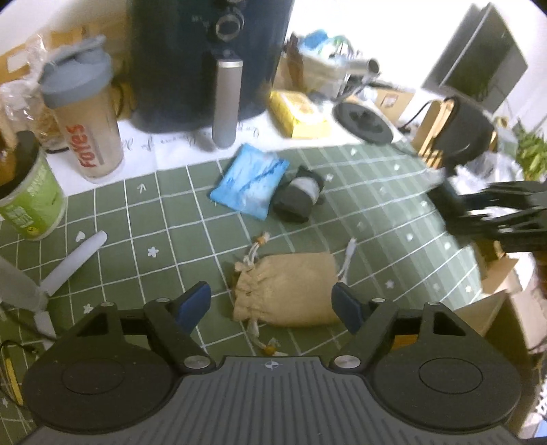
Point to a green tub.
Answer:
[27, 202]

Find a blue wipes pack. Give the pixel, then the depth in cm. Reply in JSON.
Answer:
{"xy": [248, 185], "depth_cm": 34.1}

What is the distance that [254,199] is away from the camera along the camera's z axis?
0.334 m

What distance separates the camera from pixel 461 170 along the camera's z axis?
1.819 feet

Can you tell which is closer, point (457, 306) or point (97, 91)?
point (97, 91)

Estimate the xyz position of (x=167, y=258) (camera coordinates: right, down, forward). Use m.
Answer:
(-0.122, 0.036, 0.281)

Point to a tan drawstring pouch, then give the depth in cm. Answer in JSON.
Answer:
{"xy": [291, 289], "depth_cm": 28.1}

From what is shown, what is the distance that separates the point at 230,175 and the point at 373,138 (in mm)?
339

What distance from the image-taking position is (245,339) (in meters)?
0.258

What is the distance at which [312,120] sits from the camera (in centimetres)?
42.3

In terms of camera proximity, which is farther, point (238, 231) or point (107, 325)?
point (238, 231)

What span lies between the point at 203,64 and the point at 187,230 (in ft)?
0.725

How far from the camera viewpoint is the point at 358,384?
48 millimetres

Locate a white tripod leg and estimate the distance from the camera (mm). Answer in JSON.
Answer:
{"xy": [74, 262], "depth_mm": 232}

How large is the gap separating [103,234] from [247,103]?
0.301 m

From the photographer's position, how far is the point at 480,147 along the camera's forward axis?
570 mm

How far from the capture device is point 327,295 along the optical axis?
0.289 meters

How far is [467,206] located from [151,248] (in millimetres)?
353

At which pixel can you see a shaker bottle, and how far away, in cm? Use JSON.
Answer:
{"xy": [84, 116], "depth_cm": 20.4}

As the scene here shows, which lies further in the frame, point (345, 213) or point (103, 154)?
point (345, 213)

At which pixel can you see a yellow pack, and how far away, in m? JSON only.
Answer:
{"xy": [299, 111], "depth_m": 0.427}

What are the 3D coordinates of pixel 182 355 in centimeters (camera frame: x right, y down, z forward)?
(-2.5, 3.5, 6.1)

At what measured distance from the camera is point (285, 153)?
0.414 meters
